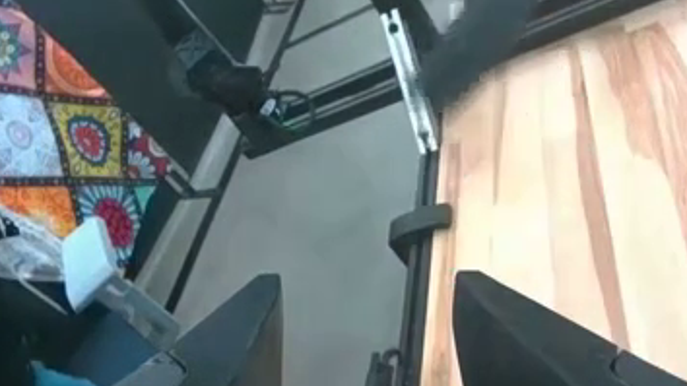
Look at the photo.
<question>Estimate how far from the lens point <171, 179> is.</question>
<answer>9.0 feet</answer>
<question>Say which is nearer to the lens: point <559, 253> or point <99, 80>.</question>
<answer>point <559, 253></answer>
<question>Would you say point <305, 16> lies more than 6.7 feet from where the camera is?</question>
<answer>yep</answer>
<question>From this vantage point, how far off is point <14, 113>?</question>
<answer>7.0 feet</answer>
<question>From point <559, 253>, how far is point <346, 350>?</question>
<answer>4.3 feet</answer>
